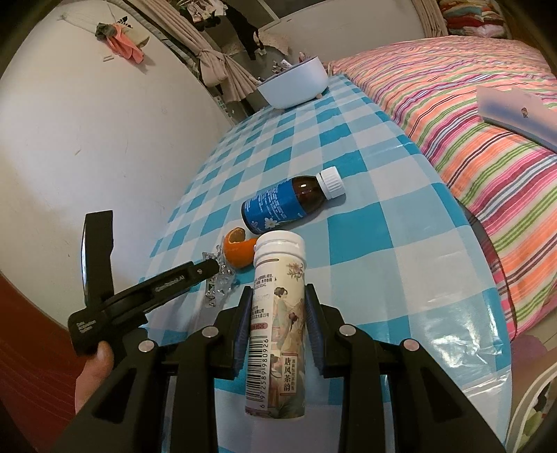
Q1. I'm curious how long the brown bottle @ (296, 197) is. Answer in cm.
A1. About 11.0 cm, I think.

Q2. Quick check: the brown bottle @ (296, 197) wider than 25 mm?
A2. yep

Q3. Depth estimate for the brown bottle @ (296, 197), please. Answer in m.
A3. About 0.206 m from the camera.

